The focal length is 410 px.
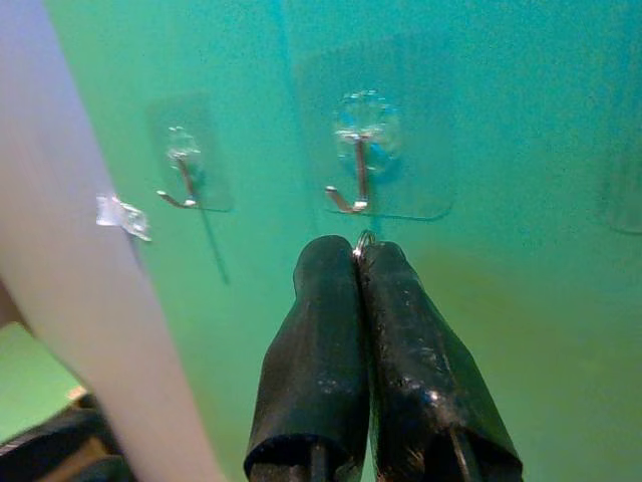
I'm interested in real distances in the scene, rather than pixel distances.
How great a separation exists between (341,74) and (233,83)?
0.056m

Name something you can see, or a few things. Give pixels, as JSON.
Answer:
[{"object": "small metal ring", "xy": [363, 239]}]

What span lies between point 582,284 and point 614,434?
2.11 inches

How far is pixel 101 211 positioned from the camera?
0.309 meters

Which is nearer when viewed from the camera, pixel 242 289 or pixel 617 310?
pixel 617 310

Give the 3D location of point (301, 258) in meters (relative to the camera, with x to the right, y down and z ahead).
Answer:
(-0.004, 0.005, 0.094)

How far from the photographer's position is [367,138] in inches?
5.60

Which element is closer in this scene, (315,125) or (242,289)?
(315,125)

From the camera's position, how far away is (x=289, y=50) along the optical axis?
0.148 meters

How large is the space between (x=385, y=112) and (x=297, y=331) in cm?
9.3

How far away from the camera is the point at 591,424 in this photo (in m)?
0.133

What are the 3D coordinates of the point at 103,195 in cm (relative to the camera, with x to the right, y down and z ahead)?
(-16.3, -3.3, 30.3)

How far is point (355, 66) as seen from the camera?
0.441 feet

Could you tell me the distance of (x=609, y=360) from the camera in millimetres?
121

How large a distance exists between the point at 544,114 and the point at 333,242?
67 mm

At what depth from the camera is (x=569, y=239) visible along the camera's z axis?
11.5 centimetres

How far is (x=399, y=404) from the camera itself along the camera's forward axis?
59mm

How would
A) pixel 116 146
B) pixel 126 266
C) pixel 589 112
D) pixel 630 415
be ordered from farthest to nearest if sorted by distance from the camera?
pixel 126 266 > pixel 116 146 > pixel 630 415 > pixel 589 112
